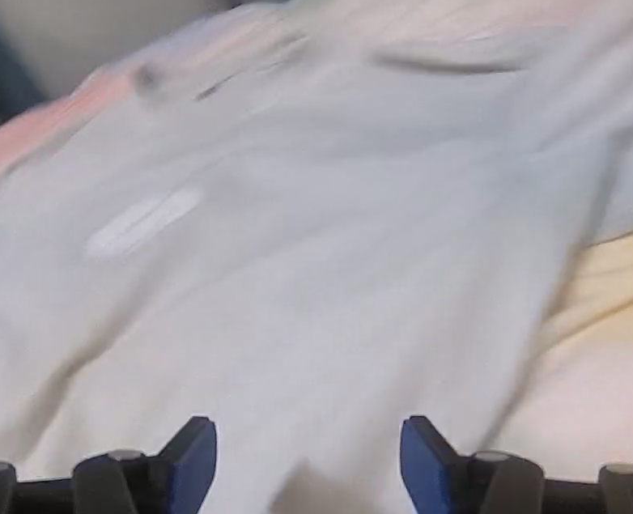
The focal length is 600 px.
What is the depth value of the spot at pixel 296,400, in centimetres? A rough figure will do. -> ~26 cm
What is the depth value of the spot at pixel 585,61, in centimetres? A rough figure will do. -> ~30 cm
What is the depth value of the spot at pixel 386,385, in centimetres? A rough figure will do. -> ~25 cm
